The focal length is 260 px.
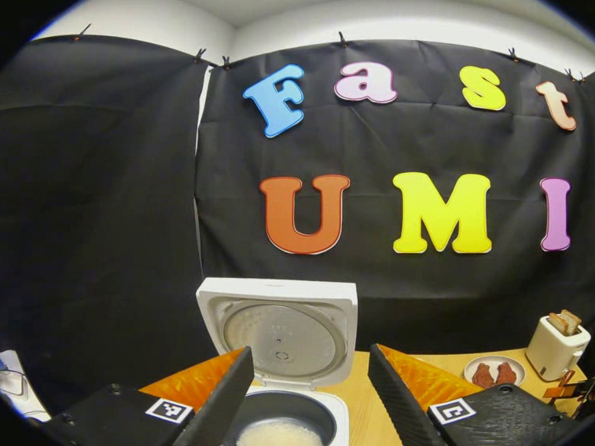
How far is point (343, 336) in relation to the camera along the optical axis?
0.969 feet

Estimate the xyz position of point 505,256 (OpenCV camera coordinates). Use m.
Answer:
(0.658, 0.108, 0.592)

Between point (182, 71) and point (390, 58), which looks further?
point (182, 71)

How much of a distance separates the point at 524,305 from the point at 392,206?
630 millimetres

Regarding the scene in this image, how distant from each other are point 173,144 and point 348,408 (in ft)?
3.492

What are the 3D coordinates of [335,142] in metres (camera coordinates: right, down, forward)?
(0.120, -0.306, 0.789)

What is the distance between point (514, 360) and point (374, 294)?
0.520 m

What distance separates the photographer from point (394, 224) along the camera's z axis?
2.398 ft

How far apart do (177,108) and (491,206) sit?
3.888ft

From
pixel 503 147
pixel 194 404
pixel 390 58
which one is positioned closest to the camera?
pixel 194 404

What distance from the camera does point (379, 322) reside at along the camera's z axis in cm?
72.3

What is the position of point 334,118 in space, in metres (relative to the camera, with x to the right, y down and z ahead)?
(0.118, -0.408, 0.787)

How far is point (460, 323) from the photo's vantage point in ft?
2.092

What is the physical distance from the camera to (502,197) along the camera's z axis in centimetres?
60.2

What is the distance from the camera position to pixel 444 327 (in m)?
0.657

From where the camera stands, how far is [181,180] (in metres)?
0.854

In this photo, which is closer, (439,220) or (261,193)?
(439,220)

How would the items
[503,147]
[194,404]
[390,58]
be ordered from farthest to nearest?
[390,58], [503,147], [194,404]

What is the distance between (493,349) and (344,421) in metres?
0.721

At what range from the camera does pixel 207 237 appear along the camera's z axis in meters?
0.918

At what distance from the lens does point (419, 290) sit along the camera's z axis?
27.31 inches

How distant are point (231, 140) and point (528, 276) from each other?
1208mm

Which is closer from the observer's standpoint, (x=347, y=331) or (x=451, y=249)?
(x=347, y=331)
